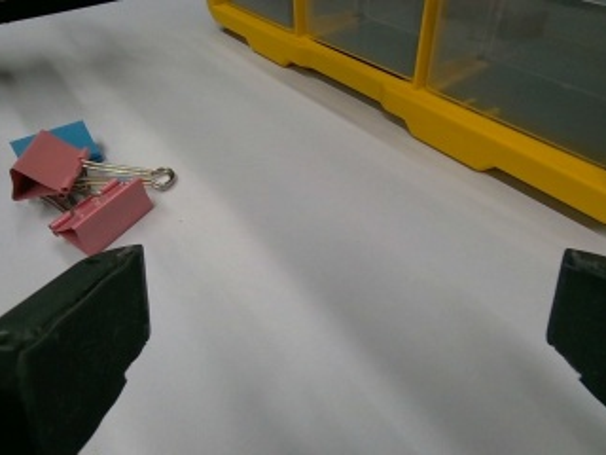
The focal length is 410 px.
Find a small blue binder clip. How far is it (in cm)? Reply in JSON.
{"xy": [74, 133], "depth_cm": 24.7}
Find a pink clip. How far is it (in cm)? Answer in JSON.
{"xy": [110, 211], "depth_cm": 20.0}
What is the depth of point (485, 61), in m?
0.21
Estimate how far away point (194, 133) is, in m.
0.27
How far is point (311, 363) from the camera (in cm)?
15.2
